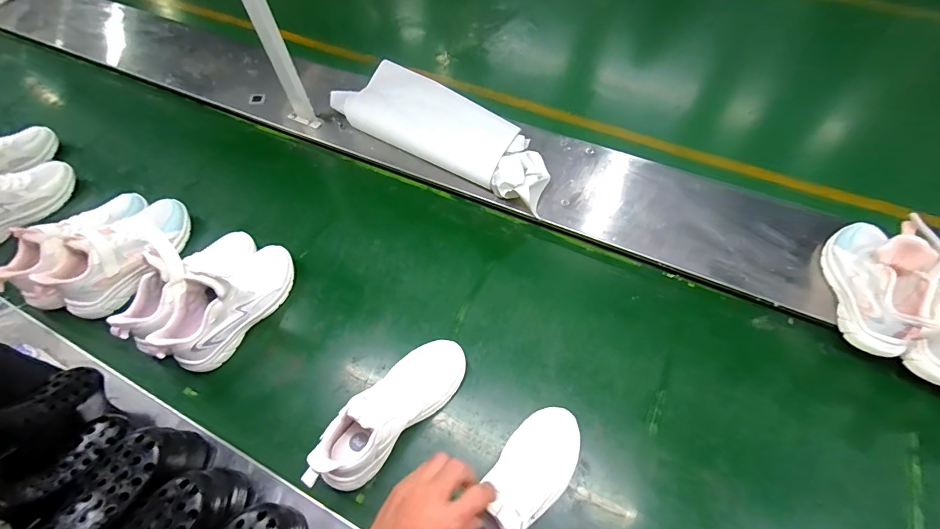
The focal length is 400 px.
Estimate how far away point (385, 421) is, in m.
0.525
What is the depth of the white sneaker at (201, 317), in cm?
64.9
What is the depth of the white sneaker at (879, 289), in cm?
62.1
